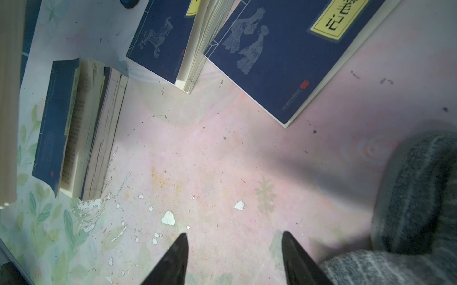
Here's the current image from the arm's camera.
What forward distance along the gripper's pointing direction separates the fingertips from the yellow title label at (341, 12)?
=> About 4 in.
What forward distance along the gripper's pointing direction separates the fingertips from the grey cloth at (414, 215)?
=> About 1 in.
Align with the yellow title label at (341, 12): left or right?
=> My answer: right.
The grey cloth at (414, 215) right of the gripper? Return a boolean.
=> True
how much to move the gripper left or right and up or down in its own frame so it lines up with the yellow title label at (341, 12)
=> You'd move 4 in to the right and 5 in up.
